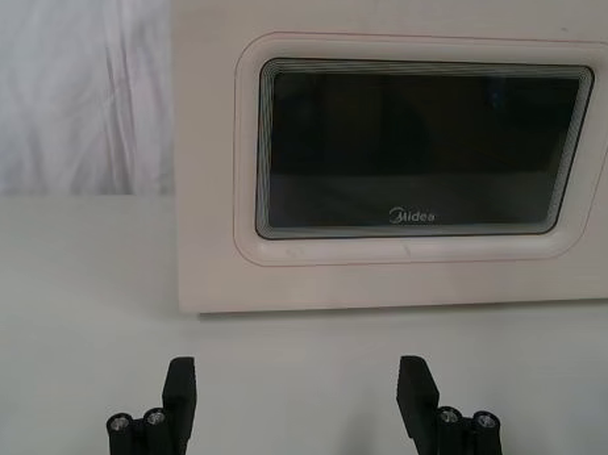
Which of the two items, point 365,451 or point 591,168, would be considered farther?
point 591,168

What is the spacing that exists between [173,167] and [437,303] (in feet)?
1.350

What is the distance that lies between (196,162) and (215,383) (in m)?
0.143

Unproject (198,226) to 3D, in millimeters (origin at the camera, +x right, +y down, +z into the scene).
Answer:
(-71, -1, 345)

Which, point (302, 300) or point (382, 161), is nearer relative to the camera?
point (382, 161)

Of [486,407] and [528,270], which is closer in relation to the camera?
[486,407]

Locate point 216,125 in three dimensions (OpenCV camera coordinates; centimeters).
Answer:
(-5.4, -6.3, 31.6)

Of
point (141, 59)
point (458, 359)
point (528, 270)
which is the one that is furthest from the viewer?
point (141, 59)

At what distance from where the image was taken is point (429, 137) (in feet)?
1.159

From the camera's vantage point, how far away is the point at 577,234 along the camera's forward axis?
405 mm

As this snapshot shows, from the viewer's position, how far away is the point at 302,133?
13.13 inches

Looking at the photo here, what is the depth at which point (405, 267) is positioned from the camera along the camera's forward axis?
38.9 centimetres

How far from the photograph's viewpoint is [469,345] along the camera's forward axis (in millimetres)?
388

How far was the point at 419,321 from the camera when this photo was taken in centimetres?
40.8

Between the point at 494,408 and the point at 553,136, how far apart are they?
187 mm

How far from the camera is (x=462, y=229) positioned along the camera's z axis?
1.285 ft

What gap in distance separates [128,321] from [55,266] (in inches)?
4.52

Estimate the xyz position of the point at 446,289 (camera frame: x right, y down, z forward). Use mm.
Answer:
(107, 47, 405)

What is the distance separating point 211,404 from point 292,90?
7.87 inches

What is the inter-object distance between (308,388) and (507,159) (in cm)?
20.7

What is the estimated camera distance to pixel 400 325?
15.88 inches

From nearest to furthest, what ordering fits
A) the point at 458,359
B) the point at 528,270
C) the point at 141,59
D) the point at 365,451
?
1. the point at 365,451
2. the point at 458,359
3. the point at 528,270
4. the point at 141,59

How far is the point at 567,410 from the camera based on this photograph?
33.8cm
